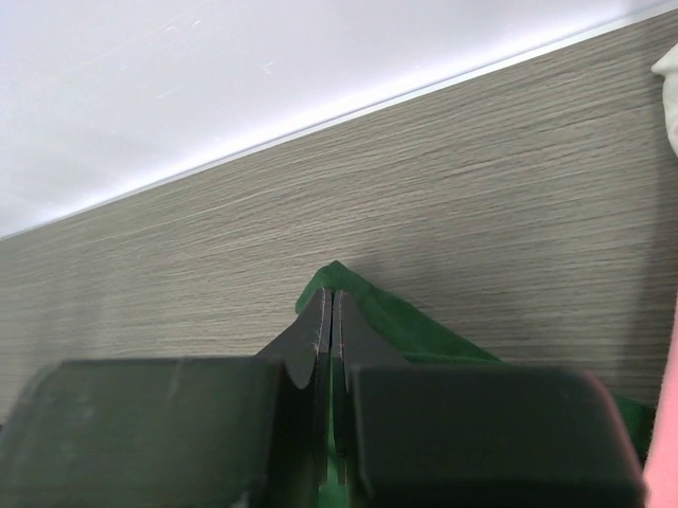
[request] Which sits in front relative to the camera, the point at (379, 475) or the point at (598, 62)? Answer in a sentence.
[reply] The point at (379, 475) is closer.
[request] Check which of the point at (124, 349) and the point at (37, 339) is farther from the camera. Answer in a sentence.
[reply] That's the point at (37, 339).
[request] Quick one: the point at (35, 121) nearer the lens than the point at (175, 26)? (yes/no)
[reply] No
